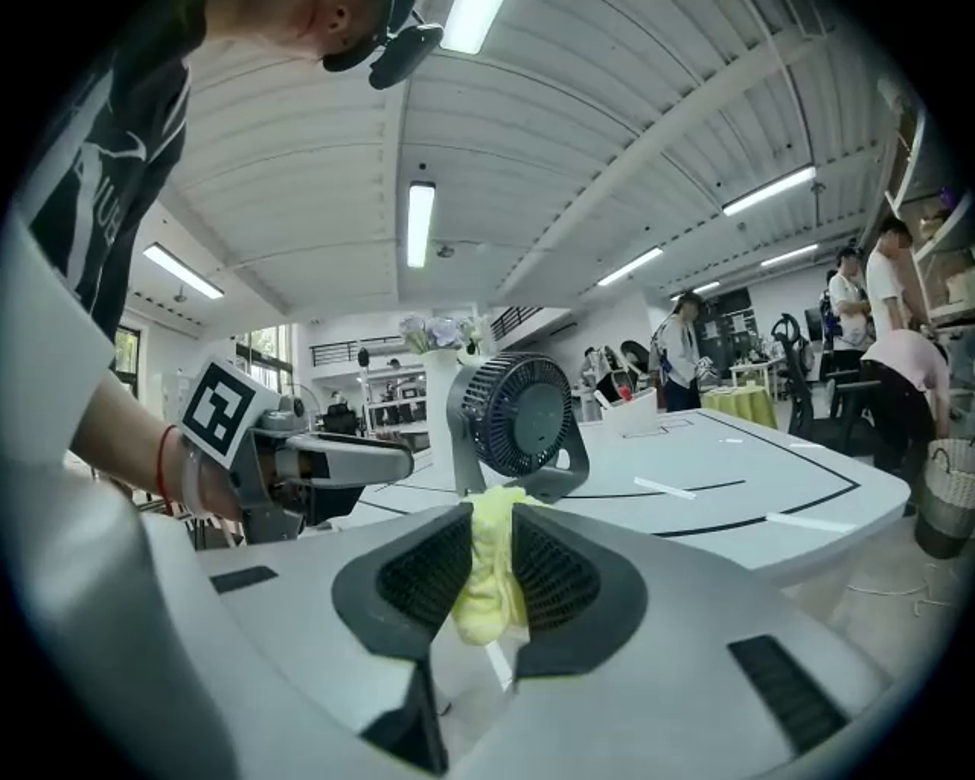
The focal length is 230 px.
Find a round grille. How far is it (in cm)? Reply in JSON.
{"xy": [515, 404], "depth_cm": 23.6}
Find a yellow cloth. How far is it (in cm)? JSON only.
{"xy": [489, 605], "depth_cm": 8.7}
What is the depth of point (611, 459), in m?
0.350
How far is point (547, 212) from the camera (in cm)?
223.3
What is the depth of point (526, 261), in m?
3.156
